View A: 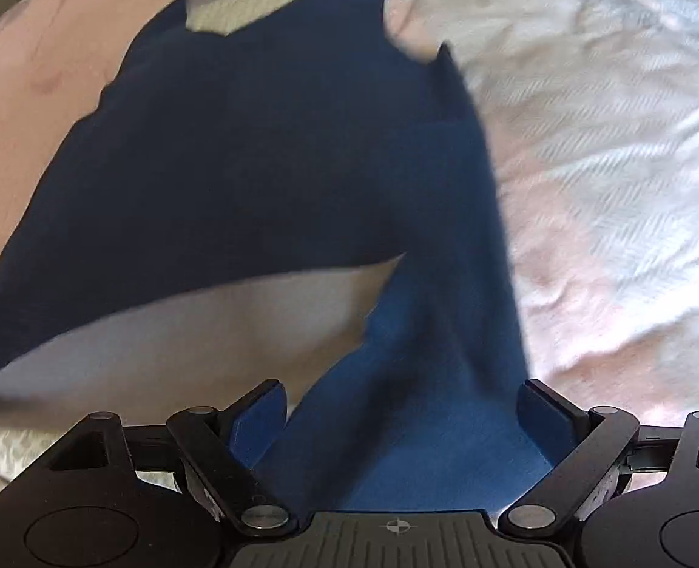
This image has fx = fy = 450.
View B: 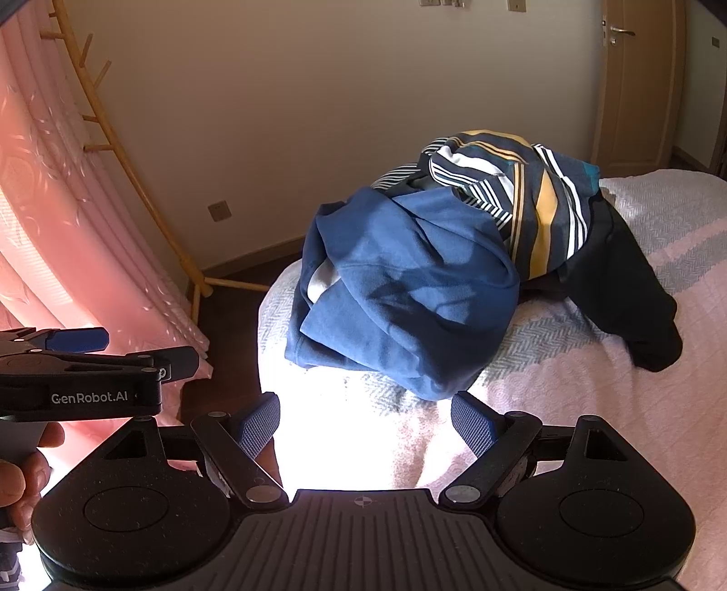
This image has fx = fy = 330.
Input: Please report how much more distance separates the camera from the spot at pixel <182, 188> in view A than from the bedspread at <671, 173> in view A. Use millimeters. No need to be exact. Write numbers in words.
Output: seventy-seven millimetres
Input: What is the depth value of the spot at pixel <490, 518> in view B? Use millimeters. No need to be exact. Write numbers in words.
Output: fifty-one millimetres
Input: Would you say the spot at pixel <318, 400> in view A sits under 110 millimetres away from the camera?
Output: nope
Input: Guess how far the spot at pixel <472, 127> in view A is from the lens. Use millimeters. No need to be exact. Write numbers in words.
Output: two hundred seventy-one millimetres
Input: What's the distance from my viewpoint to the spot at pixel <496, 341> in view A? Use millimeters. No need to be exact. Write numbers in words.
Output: two hundred three millimetres
